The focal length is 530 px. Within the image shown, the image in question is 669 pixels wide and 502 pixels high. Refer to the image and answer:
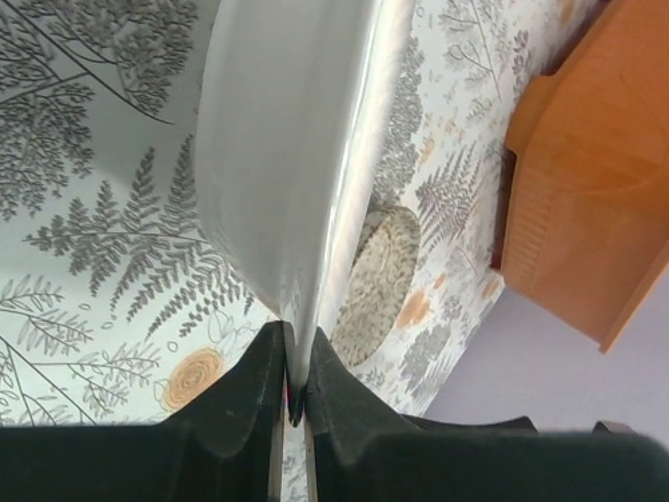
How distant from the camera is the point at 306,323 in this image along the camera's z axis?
13.7cm

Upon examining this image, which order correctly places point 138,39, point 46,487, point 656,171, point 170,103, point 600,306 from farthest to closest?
point 600,306, point 656,171, point 170,103, point 138,39, point 46,487

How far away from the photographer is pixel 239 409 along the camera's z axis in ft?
0.273

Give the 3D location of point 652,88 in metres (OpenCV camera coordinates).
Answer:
(0.253, -0.129, 0.437)

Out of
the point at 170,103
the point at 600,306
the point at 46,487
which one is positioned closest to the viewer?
the point at 46,487

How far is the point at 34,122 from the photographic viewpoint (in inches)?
5.90

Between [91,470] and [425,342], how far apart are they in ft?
2.040

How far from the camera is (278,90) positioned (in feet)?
0.424

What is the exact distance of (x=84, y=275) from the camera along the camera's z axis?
0.621 feet

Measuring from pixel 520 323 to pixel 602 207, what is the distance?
447 millimetres

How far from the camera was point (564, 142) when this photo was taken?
464 millimetres

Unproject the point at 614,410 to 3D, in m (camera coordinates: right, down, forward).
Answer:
(0.419, 0.239, 0.799)

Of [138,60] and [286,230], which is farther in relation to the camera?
[138,60]

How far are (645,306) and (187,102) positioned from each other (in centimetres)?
84.7

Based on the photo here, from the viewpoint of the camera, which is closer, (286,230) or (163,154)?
(286,230)

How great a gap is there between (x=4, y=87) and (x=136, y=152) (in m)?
0.050

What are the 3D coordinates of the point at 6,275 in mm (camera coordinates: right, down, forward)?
(-108, 8, 164)

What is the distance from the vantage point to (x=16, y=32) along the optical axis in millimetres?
136

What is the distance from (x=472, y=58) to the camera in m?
0.367

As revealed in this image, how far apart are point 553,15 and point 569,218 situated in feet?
0.589

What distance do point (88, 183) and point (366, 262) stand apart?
22.8 centimetres

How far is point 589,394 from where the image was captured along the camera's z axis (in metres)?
0.815

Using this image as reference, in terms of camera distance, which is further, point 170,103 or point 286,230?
point 170,103
